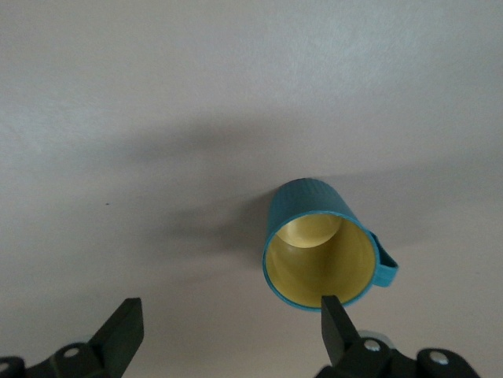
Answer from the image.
### What is the forward (approach-axis) distance from the jaw tips to the cup at (320, 252) (m)? Tell me briefly.
The cup at (320, 252): 0.144 meters.

### In which direction and by how much should the end effector translate sideways to align with the cup at (320, 252) (m)? Tell me briefly.
It's 0.080 meters right.

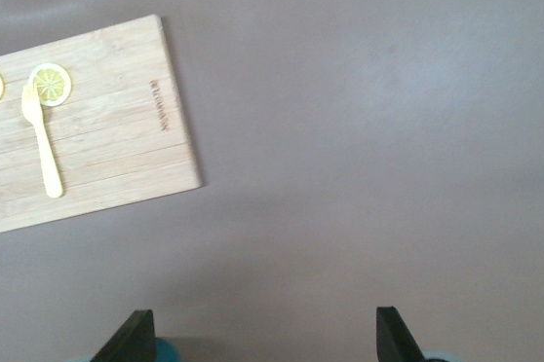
### What is the forward (approach-axis) distance from the jaw tips to the cutting board at (117, 133) (m)? Tell me briefly.
The cutting board at (117, 133): 0.360 meters.

### In which direction and by how much should the end effector translate sideways to align with the cutting board at (117, 133) (m)? Tell me briefly.
It's 0.223 meters left.

